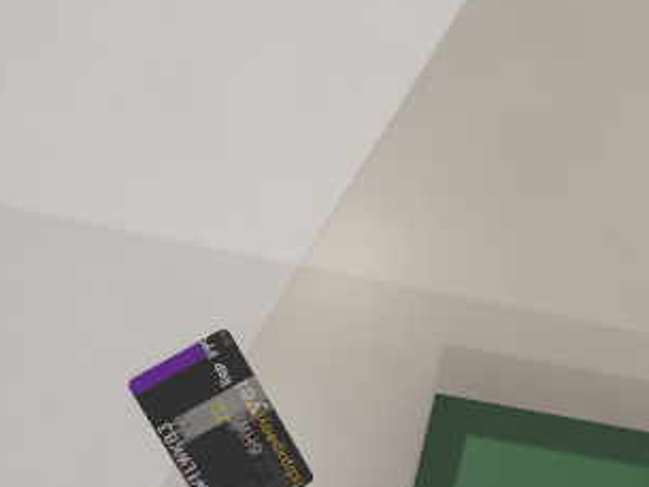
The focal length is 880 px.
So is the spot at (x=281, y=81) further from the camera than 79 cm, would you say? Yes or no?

no

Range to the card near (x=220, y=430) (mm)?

411

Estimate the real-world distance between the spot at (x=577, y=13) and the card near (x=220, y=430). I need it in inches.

9.7

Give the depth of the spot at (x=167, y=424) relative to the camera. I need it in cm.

40.7

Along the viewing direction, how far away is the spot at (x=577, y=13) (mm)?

403

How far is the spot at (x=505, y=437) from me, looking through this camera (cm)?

37.4

